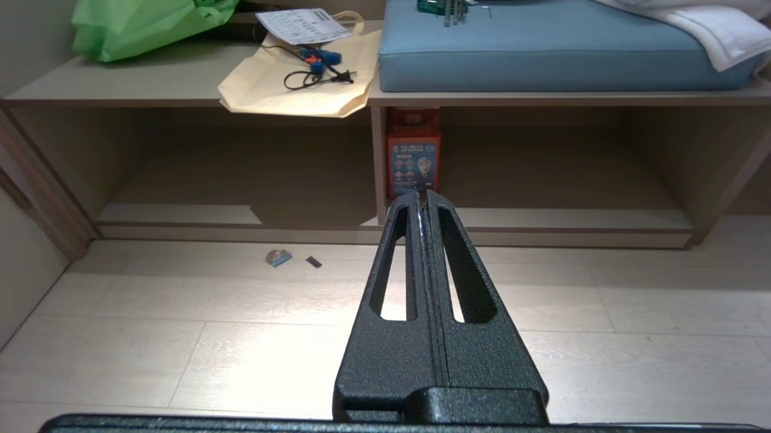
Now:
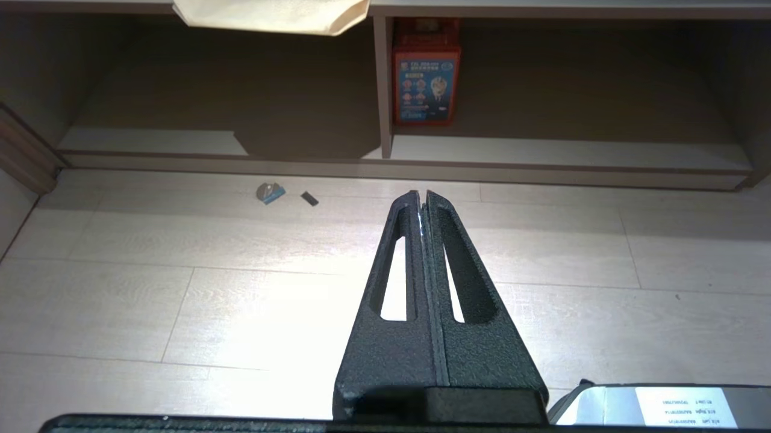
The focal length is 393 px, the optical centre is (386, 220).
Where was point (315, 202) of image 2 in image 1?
[319, 264]
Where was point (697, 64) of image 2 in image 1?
[637, 150]
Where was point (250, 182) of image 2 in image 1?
[261, 249]
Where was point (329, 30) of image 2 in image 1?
[337, 113]
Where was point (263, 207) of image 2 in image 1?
[272, 270]
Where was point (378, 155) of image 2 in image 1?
[375, 222]
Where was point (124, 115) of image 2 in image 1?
[156, 193]
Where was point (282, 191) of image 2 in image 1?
[289, 256]
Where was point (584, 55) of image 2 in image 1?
[545, 144]
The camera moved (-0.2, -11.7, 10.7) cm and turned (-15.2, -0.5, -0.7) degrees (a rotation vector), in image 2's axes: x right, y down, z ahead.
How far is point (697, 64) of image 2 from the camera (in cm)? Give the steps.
Same point in image 1: (637, 150)
Lens distortion: small
Without the rotation = (637, 150) rotated by (15.2, 0.5, 0.7) degrees = (666, 37)
Disparity in x = 666 - 697 = -31 px
Pixels from centre = 666 - 386 = 280 px
Depth = (focal length * move right - pixels from centre * move ahead) / disparity = (393 * (-0.2) - 280 * 10.7) / (-31) = (-78.6 - 2996) / (-31) = -3074.6 / (-31) = 99.2 cm
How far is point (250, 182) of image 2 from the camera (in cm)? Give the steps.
Same point in image 1: (261, 249)
Lens distortion: small
Without the rotation = (261, 249) rotated by (15.2, 0.5, 0.7) degrees = (263, 142)
Disparity in y = 142 - 182 = -40 px
Pixels from centre = 142 - 220 = -78 px
Depth = (focal length * move down - pixels from centre * move ahead) / disparity = (393 * (-11.7) - (-78) * 10.7) / (-40) = (-4598.1 - (-834.6)) / (-40) = -3763.5 / (-40) = 94.1 cm
